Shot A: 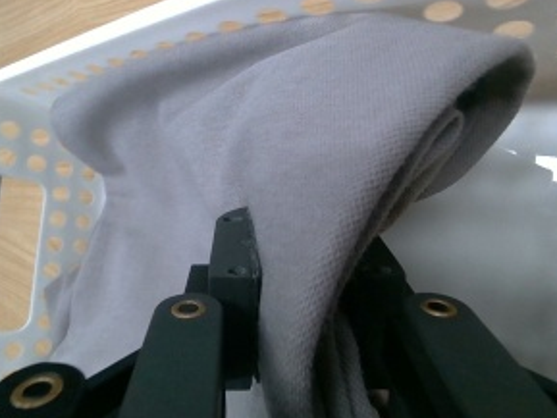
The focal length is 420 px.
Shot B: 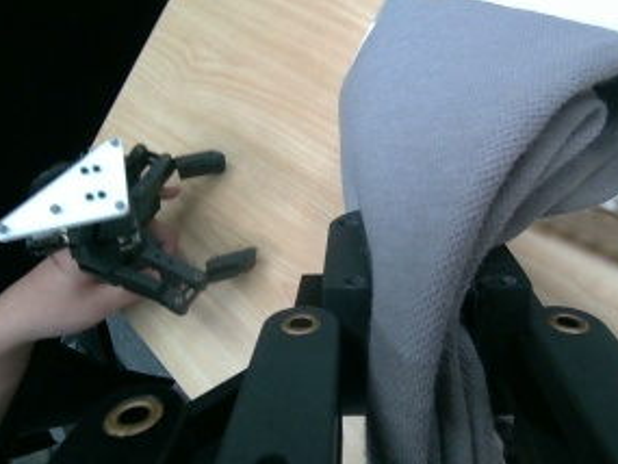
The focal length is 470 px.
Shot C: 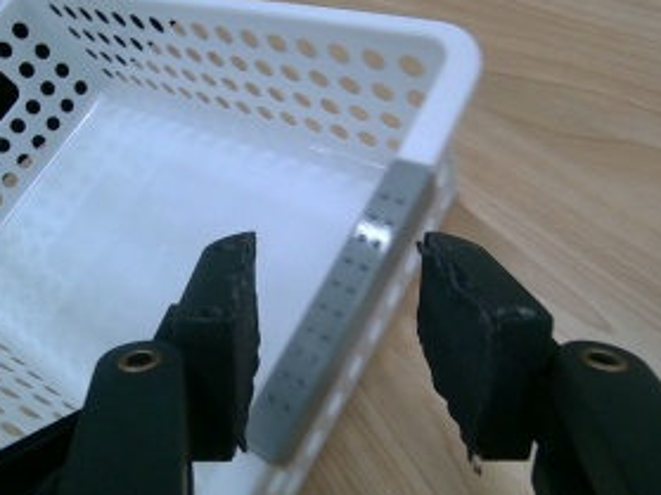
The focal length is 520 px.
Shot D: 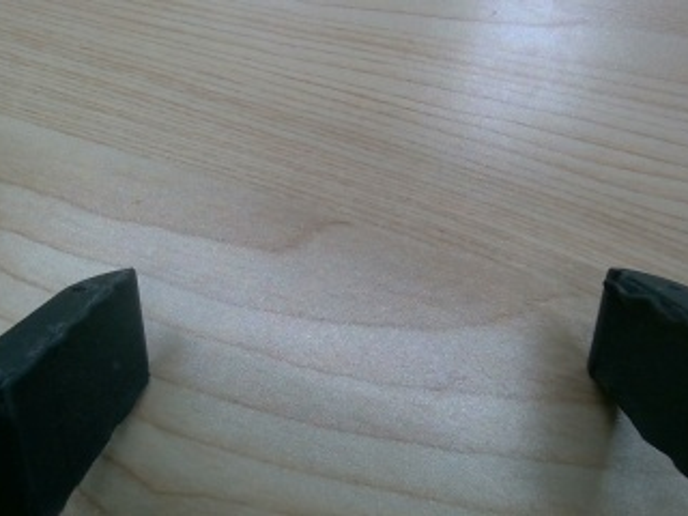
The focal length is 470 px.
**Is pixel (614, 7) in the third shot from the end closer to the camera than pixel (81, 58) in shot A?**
no

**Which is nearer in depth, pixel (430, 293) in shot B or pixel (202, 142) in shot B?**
pixel (430, 293) in shot B

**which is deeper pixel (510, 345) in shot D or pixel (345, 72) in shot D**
pixel (345, 72) in shot D

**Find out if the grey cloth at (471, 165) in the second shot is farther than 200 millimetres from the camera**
no

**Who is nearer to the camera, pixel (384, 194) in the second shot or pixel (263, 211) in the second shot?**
pixel (384, 194) in the second shot

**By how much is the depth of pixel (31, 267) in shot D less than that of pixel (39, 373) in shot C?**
123 millimetres

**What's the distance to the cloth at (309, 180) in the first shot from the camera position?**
approx. 80 millimetres

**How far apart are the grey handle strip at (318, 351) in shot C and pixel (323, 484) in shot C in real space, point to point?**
approx. 80 millimetres

